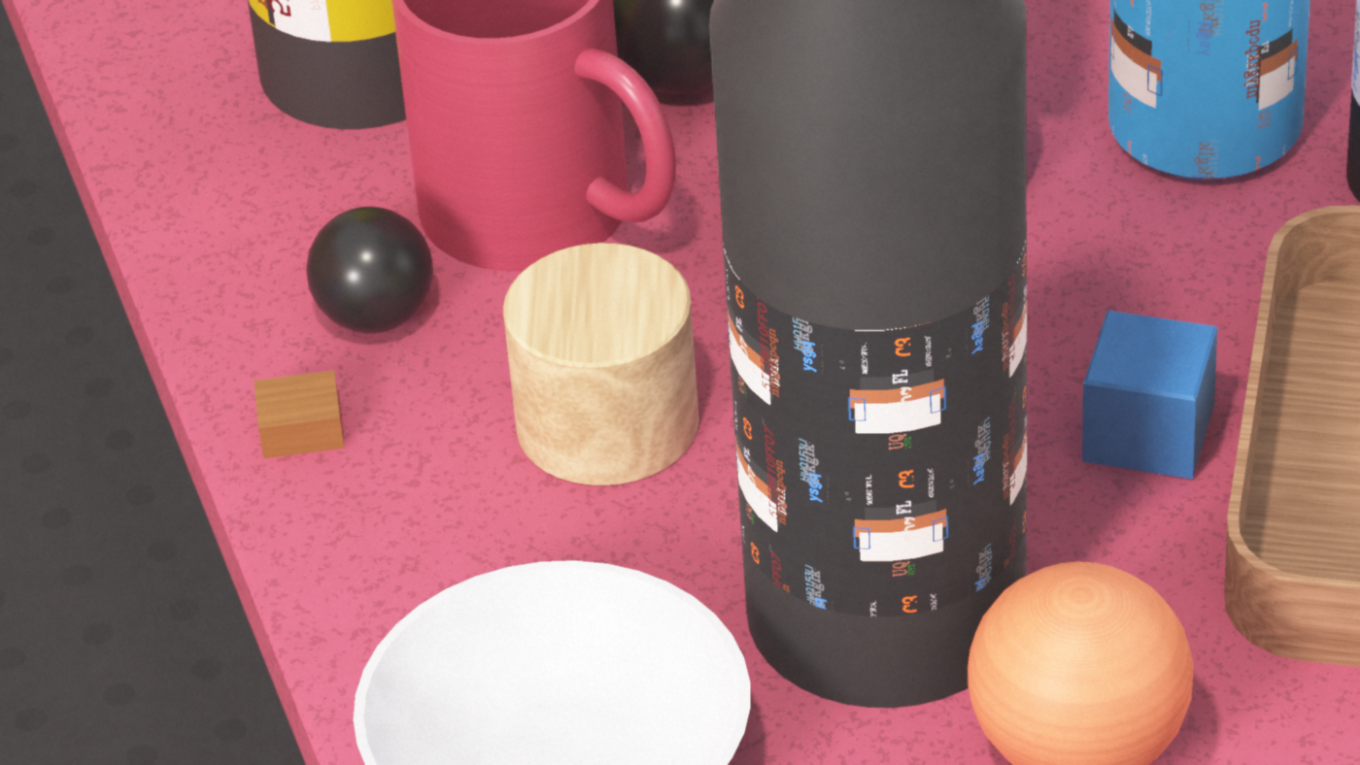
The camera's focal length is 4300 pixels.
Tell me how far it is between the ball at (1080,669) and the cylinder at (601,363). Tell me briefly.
Around 0.20 m.
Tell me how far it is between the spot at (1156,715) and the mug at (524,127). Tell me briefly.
Around 0.32 m.
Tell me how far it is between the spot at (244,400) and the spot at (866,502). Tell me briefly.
Around 0.27 m.
